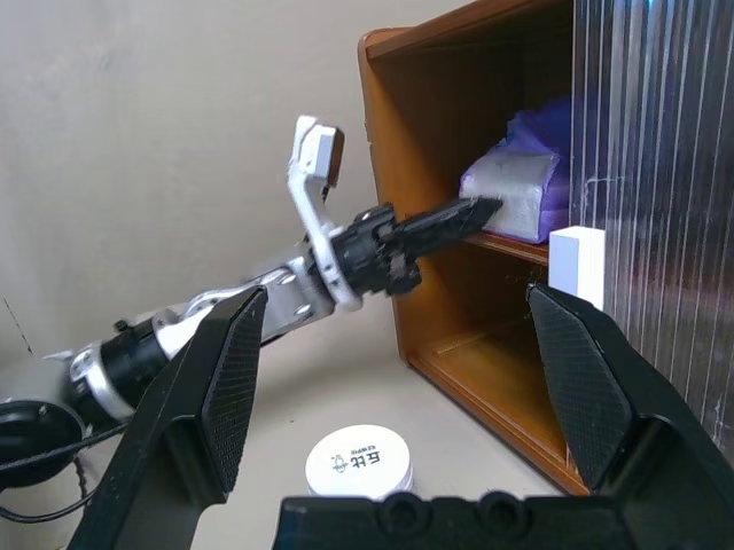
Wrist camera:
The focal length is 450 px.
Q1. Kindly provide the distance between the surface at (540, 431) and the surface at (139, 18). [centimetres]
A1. Roughly 87.7 cm

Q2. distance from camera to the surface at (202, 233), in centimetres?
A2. Roughly 88.9 cm

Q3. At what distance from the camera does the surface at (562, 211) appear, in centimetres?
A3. Roughly 27.3 cm

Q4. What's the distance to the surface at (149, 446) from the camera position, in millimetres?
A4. Roughly 63 mm

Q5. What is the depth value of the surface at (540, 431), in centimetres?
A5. Roughly 31.5 cm

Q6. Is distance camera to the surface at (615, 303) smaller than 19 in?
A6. Yes

